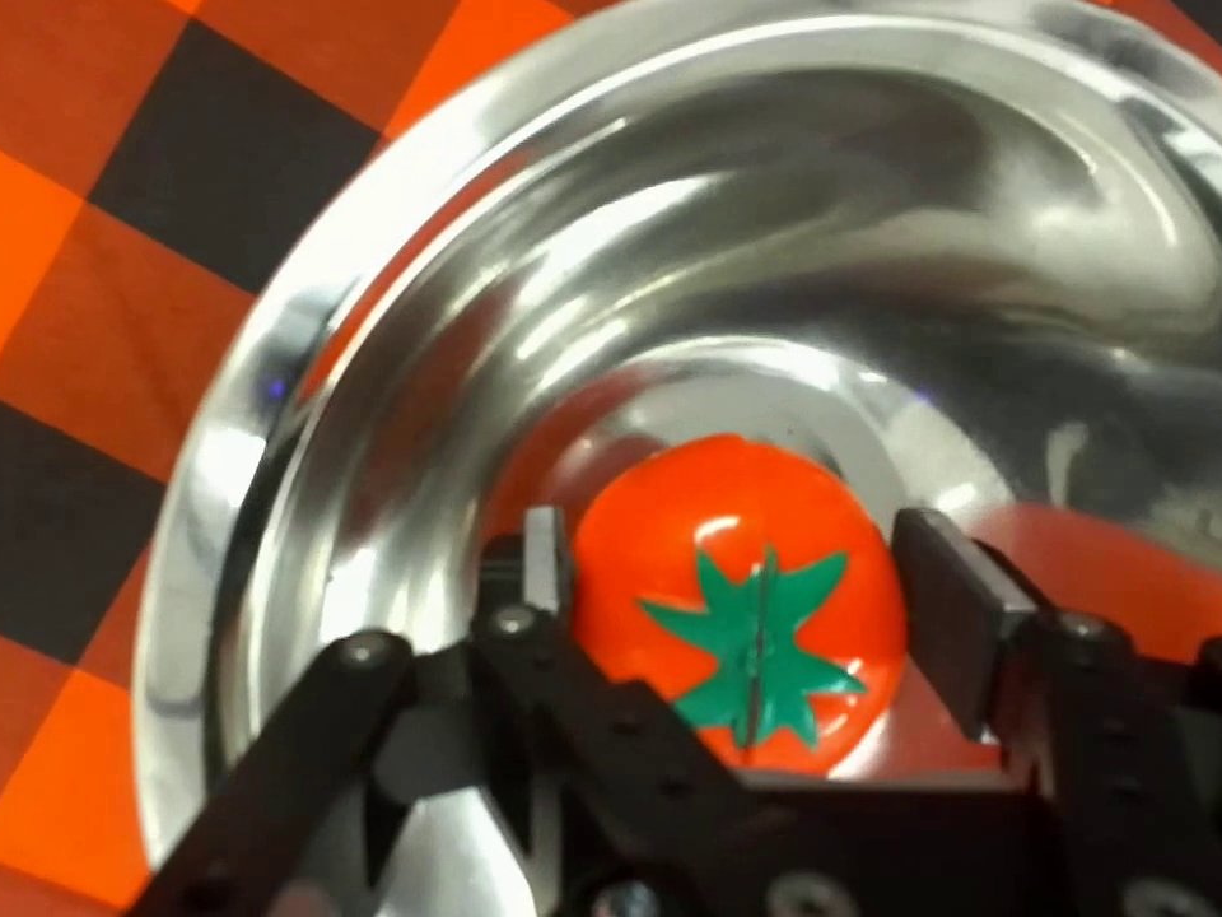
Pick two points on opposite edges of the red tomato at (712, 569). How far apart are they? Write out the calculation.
Physical size ≈ 5.7 cm
Endpoints: (603, 490), (892, 699)
Size in pixels = √((892 − 603)² + (699 − 490)²) = 357 px
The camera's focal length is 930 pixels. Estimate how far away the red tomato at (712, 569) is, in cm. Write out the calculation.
Distance = focal length × physical size / size in pixels = 930 × 5.7 / 357 = 14.8 cm
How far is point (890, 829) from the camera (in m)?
0.092
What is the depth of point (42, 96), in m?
0.172
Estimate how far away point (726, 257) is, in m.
0.166
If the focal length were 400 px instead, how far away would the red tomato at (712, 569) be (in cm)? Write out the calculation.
Distance = focal length × physical size / size in pixels = 400 × 5.7 / 357 = 6.4 cm
